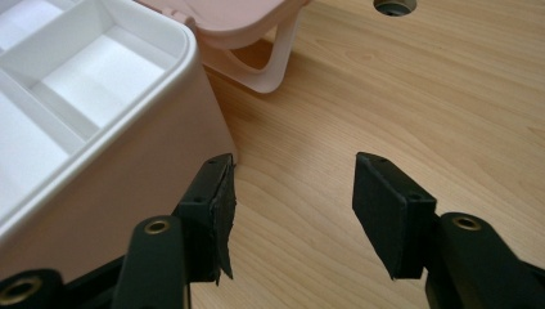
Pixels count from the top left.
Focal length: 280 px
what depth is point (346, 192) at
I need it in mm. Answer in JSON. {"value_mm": 233}
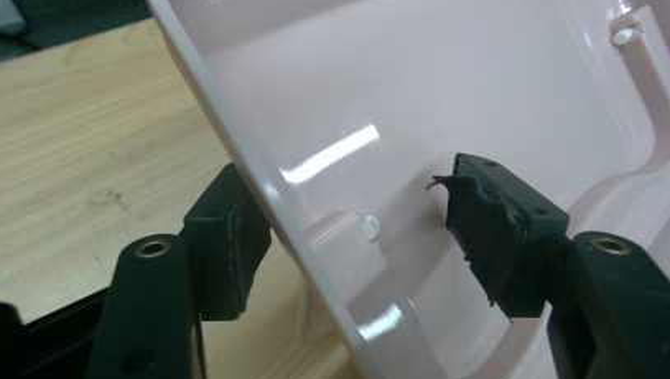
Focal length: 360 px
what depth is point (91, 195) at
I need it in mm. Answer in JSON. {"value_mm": 209}
